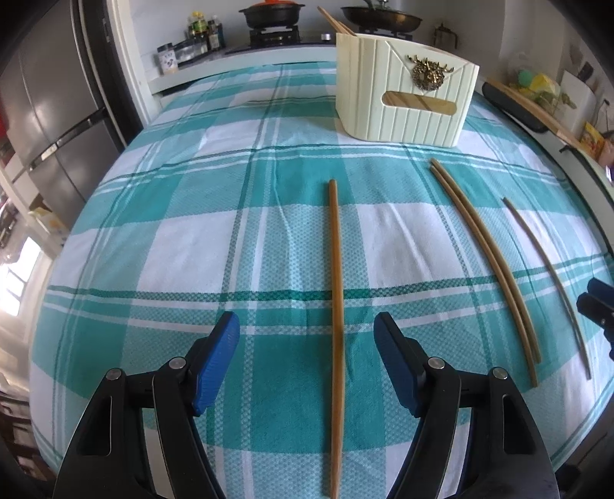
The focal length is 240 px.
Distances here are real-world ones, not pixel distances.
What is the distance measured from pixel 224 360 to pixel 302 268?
8.2 centimetres

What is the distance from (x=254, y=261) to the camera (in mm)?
162

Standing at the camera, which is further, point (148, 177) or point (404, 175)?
point (148, 177)

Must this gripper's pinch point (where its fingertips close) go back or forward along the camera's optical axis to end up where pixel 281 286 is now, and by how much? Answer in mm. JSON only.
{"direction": "forward", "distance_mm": 19}

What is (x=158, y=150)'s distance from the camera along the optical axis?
0.896 ft

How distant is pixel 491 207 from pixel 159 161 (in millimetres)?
400

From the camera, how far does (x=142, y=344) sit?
0.418 feet

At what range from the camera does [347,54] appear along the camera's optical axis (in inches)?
7.24

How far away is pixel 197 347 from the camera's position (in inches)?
3.35

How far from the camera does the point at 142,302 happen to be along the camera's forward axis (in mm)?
145

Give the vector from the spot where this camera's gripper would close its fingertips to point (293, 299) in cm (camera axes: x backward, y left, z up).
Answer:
(-1.3, 0.7, 0.7)

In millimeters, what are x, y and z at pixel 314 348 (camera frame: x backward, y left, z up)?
(-127, -5, -53)

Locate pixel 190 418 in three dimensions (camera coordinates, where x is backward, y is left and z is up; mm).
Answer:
(-52, 34, -49)

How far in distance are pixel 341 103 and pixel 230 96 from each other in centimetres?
25.4

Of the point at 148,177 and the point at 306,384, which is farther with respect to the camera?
the point at 148,177

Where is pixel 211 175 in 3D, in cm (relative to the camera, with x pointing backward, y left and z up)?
(-22.3, 9.7, 8.1)

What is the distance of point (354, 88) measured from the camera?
0.20m

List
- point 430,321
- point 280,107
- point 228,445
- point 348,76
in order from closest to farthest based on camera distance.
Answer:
point 228,445 < point 430,321 < point 348,76 < point 280,107

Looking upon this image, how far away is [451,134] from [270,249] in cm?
26.1

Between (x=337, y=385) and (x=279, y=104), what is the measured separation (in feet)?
1.24

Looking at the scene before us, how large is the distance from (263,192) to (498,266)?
211 millimetres

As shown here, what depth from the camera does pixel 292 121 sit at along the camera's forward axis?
28.1 cm

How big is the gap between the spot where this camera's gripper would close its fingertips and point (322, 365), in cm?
3.0

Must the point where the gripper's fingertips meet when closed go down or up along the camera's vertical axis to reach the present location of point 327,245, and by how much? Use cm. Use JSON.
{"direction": "up", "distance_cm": 4.1}

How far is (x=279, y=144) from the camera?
0.25 meters

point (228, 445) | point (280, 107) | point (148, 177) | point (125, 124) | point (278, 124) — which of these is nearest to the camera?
point (228, 445)

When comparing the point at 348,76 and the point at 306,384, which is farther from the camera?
the point at 348,76
